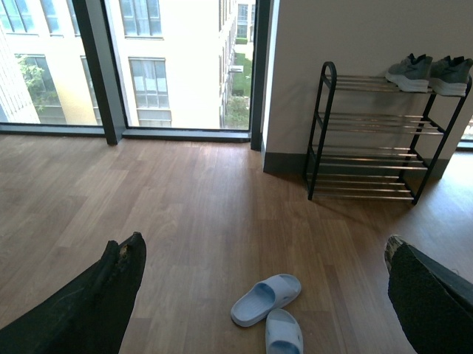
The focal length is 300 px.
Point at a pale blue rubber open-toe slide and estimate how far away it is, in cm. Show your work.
Location: (273, 293)
Endpoints: (231, 318), (296, 279)
Size in pixels = √((296 − 231)² + (318 − 279)²) = 76 px
Actual size ≈ 21.6 cm
Distance = focal length × actual size / size in pixels = 300 × 21.6 / 76 = 85.3 cm
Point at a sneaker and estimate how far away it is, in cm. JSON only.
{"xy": [409, 74], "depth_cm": 99.4}
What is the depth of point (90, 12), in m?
1.382
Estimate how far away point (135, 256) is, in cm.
9.1
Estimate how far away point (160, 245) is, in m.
0.982
